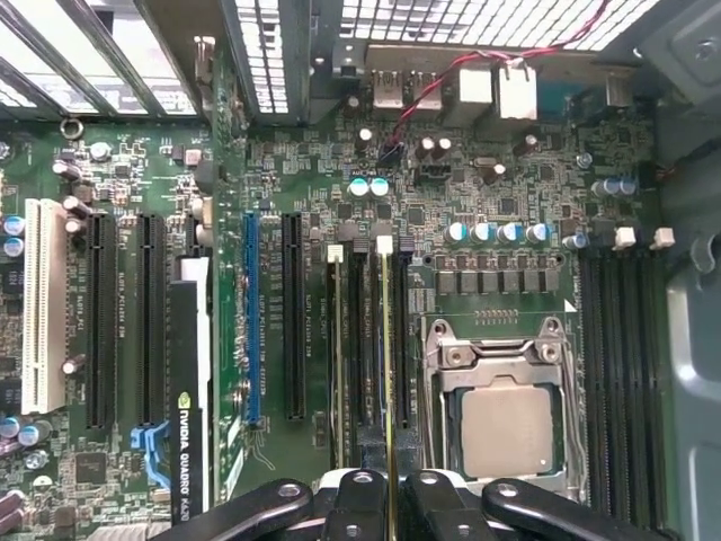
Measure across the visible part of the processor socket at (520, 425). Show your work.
Physical size ≈ 4.4 cm
Edge pixels: (461, 429), (552, 423)
Apparent size = √((552 − 461)² + (429 − 423)²) = 91 px
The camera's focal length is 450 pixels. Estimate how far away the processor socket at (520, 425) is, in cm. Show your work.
Depth = focal length × physical size ÷ apparent size = 450 × 4.4 ÷ 91 = 21.8 cm
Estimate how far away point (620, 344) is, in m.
0.22
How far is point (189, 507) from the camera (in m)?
0.13
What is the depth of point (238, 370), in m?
0.16
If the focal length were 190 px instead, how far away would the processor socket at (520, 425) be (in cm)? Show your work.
Depth = focal length × physical size ÷ apparent size = 190 × 4.4 ÷ 91 = 9.2 cm
